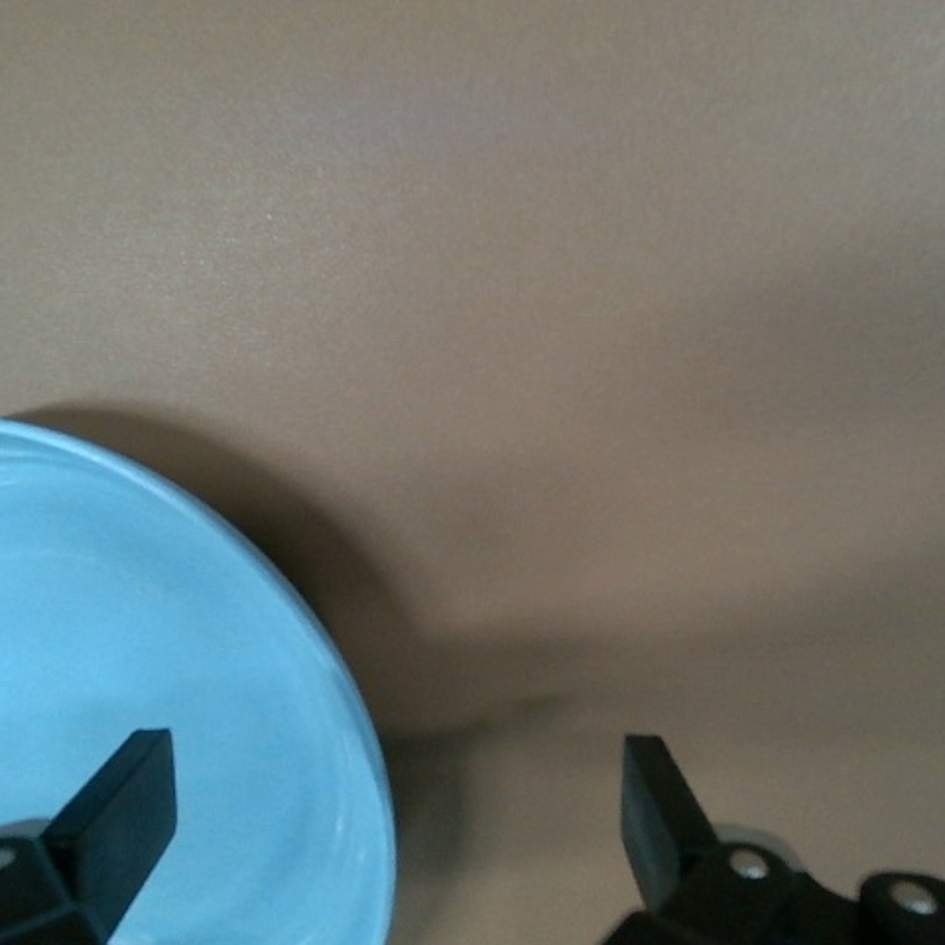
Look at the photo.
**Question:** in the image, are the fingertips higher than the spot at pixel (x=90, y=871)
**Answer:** yes

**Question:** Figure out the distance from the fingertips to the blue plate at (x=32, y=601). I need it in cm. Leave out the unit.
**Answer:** 11.3

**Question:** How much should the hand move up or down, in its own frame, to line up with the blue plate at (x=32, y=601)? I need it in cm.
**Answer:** 2.1 up

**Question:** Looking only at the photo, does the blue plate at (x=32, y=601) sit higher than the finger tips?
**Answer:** yes

